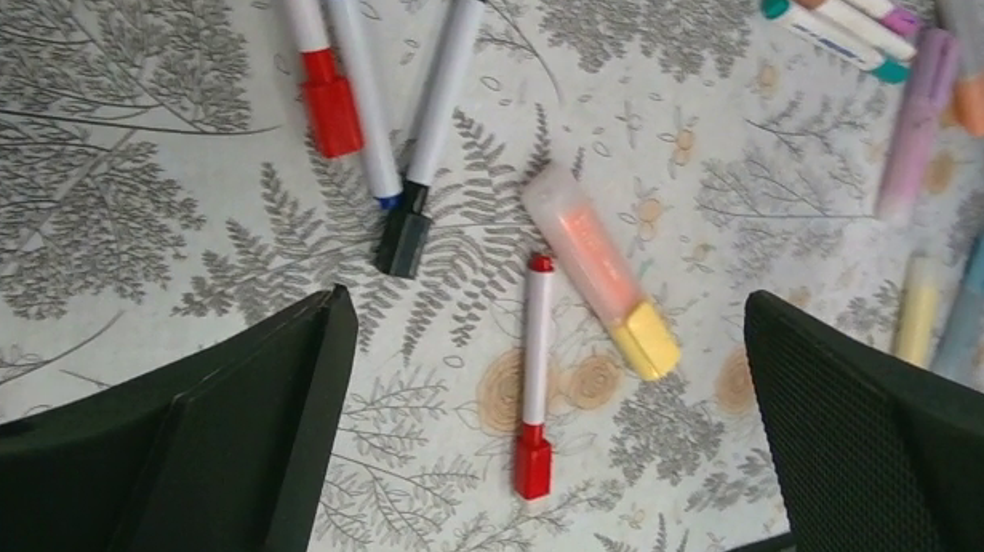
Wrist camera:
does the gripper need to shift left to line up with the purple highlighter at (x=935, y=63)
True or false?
False

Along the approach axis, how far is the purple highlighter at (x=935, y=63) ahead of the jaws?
Roughly 24.2 cm ahead of the tips.

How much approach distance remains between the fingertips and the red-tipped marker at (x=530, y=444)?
It's 3.0 cm.

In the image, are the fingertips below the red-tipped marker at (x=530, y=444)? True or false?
False.

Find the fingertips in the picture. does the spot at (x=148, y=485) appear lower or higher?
In the picture, the spot at (x=148, y=485) appears lower than the fingertips.

